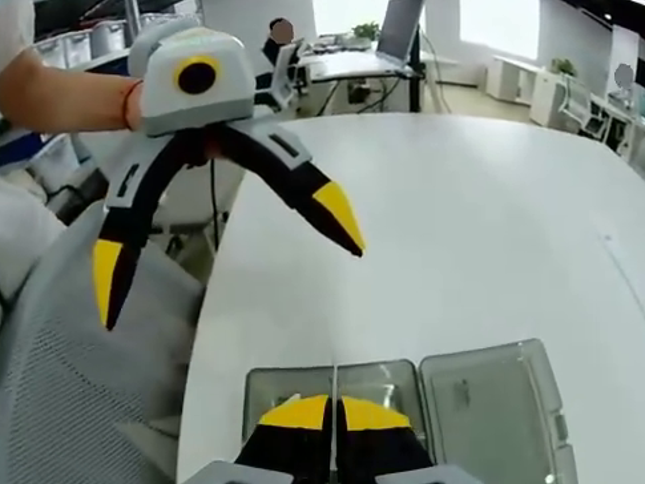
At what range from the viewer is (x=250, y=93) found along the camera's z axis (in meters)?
0.163

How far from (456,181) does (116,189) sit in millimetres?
427

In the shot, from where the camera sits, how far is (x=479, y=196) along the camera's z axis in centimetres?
36.5

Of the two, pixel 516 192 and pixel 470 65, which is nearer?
pixel 516 192

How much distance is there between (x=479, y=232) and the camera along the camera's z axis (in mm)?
312

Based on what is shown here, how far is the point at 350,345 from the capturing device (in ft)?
0.749

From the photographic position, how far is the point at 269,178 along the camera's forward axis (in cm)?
18.8

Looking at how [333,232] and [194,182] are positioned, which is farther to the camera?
[194,182]

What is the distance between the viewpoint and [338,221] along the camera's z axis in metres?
0.169

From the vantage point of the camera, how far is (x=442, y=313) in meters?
0.239

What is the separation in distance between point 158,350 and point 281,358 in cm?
12.3

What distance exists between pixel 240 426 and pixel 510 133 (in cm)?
77.6

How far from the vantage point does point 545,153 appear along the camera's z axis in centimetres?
48.0

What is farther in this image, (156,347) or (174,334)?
(174,334)

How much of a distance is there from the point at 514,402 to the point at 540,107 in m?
3.955

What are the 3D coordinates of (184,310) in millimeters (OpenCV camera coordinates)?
(-147, 69, 267)

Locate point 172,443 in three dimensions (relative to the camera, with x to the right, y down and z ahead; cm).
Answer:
(-14.1, 17.7, 17.9)

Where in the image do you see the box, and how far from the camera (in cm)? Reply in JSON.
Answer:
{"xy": [273, 386], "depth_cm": 17.6}
